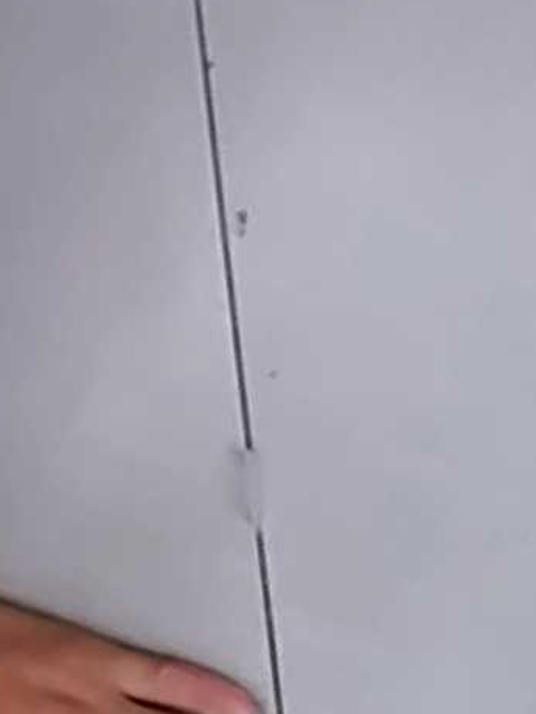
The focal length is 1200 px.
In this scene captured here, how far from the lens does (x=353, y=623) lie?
1.536 feet

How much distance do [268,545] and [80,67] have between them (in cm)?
27.0

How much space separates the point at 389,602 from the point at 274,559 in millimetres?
50

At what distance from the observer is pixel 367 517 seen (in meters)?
0.489

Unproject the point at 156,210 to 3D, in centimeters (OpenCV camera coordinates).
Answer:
(-5.0, -6.5, 57.2)

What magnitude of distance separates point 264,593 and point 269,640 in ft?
0.062

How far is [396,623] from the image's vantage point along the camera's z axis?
46.8 cm

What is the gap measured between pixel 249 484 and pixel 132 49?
9.25 inches

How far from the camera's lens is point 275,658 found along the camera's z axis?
1.516 feet

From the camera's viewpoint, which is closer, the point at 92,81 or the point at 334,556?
the point at 334,556

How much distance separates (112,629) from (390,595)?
11.0 cm

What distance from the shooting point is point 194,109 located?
58.3 cm

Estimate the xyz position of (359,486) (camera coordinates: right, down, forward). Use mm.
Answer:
(38, 54, 495)

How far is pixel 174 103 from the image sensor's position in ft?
1.931

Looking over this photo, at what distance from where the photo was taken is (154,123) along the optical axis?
0.591 metres

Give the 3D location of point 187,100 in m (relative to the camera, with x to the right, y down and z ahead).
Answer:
(-0.036, -0.118, 0.587)

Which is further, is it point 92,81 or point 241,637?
point 92,81

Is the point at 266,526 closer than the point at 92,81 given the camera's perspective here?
Yes

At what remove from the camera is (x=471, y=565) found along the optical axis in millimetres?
478

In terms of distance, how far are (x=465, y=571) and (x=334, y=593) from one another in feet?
0.178

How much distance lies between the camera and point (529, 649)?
1.508 ft
